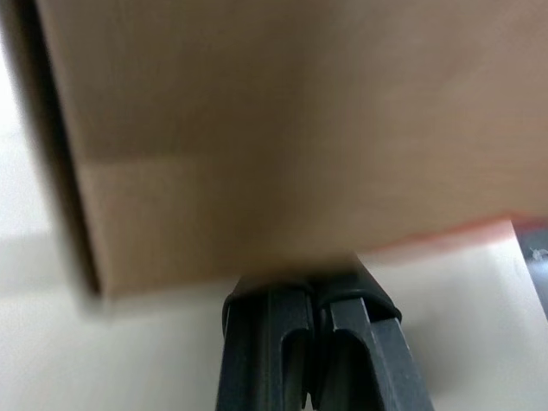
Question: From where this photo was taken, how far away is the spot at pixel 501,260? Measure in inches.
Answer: 4.5 inches

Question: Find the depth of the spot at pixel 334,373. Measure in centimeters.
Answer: 6.2 centimeters

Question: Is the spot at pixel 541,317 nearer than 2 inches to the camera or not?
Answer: no

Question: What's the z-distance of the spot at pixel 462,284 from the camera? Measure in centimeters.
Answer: 10.7 centimeters

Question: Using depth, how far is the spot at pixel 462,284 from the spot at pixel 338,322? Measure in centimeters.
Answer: 6.8 centimeters

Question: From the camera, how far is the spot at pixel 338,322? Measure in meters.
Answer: 0.059 meters

